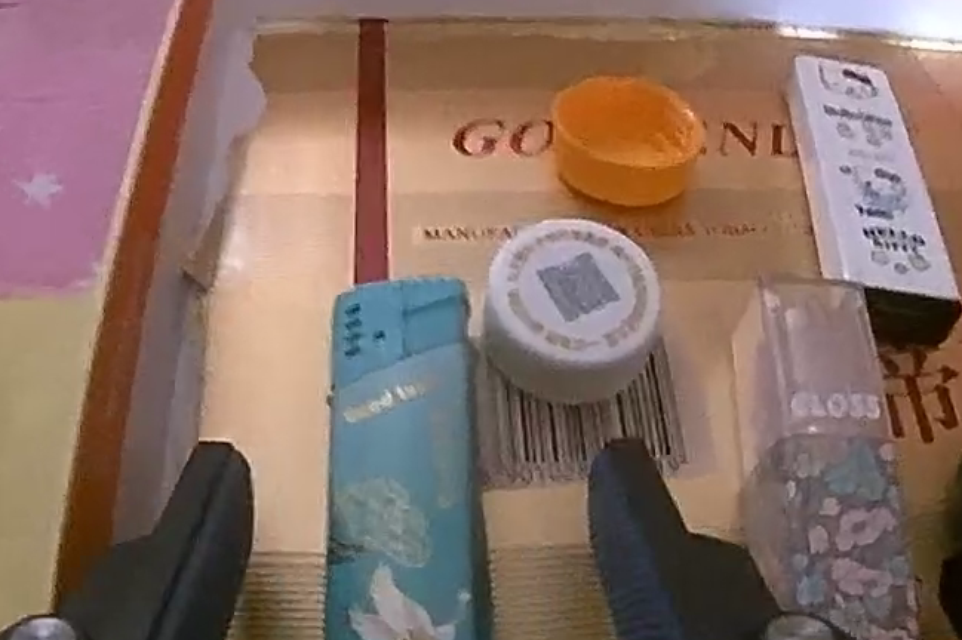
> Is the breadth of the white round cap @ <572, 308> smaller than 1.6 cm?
No
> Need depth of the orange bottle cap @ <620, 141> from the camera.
It's about 17.9 cm away.
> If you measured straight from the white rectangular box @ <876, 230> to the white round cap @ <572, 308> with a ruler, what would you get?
That's roughly 6.4 cm.
